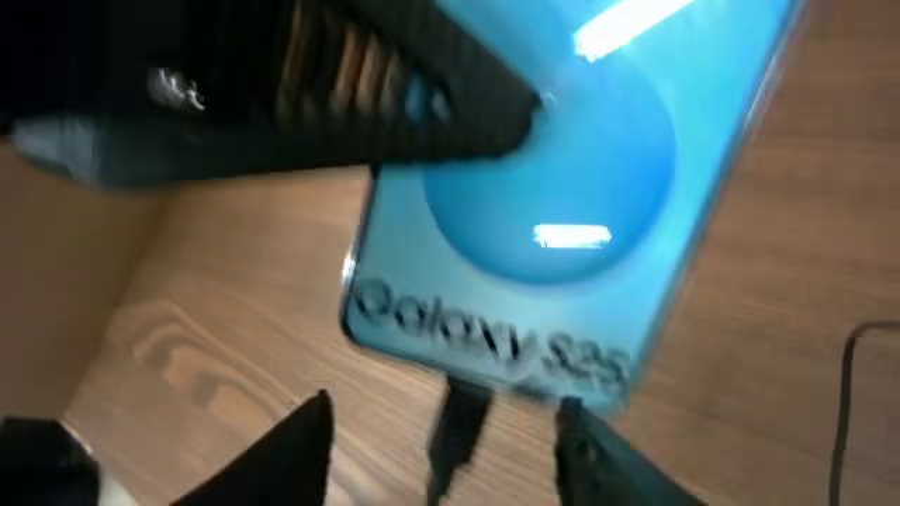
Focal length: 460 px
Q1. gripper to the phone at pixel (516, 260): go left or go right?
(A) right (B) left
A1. (A)

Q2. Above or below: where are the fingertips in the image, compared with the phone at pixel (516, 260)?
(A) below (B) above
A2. (A)

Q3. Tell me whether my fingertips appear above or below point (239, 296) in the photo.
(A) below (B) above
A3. (A)

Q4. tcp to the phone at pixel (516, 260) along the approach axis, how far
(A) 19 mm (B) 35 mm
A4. (A)

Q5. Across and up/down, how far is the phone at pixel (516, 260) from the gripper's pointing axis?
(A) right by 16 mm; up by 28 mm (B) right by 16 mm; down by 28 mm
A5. (A)

